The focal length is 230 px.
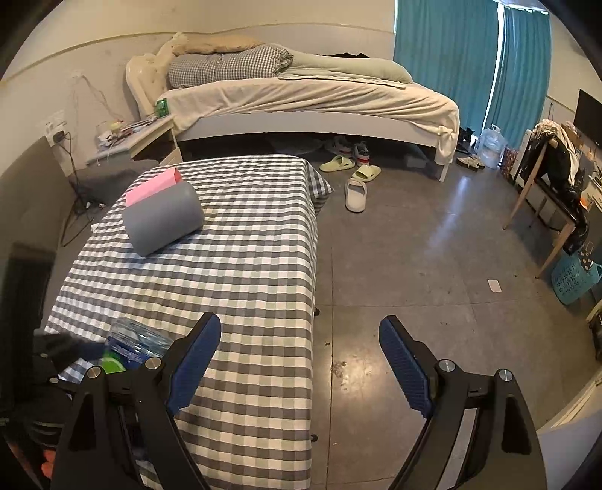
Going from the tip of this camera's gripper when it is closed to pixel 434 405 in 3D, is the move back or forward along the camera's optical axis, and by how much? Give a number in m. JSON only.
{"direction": "back", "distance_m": 0.074}

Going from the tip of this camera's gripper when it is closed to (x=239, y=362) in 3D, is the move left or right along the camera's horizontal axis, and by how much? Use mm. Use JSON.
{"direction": "left", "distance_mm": 55}

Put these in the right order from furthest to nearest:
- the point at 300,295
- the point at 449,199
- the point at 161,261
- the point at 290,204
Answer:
the point at 449,199
the point at 290,204
the point at 161,261
the point at 300,295

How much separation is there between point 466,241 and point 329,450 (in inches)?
44.49

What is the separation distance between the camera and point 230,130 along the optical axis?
4.038ft

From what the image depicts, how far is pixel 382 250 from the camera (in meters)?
0.955

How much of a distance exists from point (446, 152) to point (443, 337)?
3.782ft

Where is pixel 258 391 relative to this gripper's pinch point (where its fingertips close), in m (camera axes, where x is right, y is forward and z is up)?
(-0.036, 0.038, -0.079)

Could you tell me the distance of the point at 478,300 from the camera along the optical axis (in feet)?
2.487

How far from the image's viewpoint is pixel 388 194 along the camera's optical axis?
1.238 meters

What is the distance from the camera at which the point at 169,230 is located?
255 millimetres

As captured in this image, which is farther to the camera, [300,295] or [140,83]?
[140,83]

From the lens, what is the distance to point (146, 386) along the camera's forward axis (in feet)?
0.185

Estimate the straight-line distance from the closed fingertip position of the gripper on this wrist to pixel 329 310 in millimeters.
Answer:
673

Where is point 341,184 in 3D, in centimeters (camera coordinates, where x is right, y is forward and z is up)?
(23.6, 129.4, 39.5)

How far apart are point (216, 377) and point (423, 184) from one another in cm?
158.3

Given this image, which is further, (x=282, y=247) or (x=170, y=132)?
(x=170, y=132)

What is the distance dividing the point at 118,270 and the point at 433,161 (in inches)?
72.66

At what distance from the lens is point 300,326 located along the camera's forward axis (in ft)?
0.684

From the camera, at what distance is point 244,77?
1.113 m

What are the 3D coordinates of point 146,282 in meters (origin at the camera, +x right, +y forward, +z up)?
(-0.189, 0.239, -0.037)

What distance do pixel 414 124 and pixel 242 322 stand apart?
4.700 ft

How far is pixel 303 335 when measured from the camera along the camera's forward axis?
20.3cm

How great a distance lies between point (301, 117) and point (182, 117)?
75.8 centimetres

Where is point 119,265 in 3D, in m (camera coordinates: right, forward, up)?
(-0.256, 0.255, -0.018)

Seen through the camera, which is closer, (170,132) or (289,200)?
(289,200)

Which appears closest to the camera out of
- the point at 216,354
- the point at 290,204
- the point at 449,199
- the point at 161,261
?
the point at 216,354
